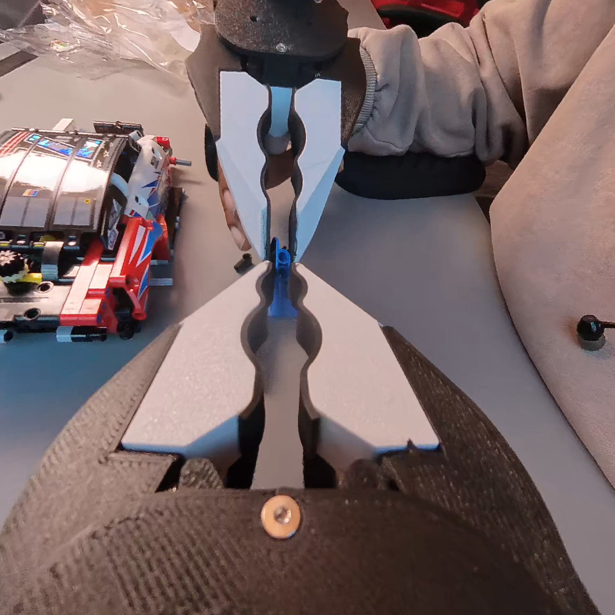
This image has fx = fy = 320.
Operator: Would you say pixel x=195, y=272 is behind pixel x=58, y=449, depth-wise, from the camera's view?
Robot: Yes.
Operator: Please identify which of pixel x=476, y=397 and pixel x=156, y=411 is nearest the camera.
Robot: Pixel x=156, y=411.
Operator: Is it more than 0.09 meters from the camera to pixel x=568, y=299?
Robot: Yes.
